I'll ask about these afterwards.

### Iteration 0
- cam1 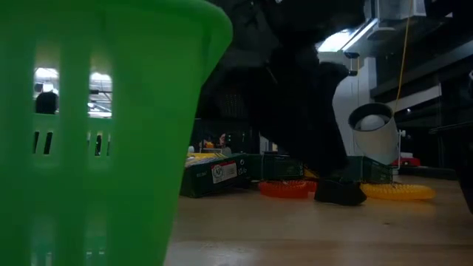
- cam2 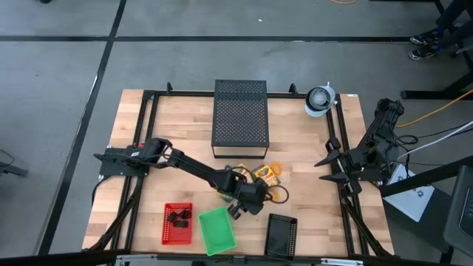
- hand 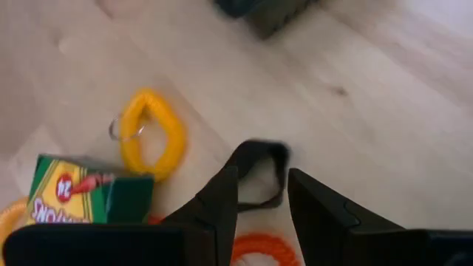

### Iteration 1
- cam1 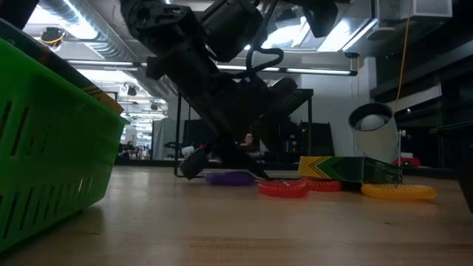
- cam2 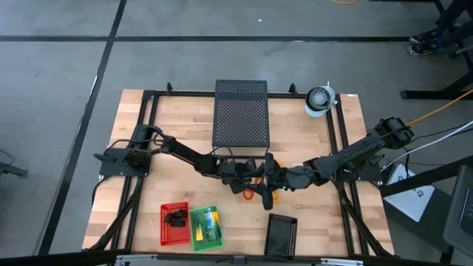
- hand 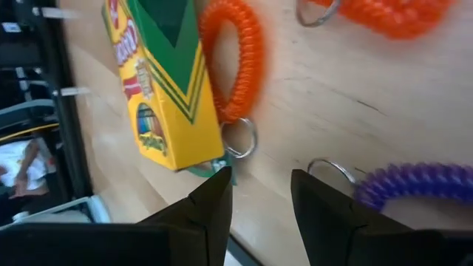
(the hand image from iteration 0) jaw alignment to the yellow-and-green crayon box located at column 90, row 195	86 mm left, 15 mm down
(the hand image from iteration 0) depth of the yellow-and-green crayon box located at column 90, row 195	121 mm
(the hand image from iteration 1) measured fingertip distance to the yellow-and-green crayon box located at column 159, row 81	63 mm
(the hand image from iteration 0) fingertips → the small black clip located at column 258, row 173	28 mm
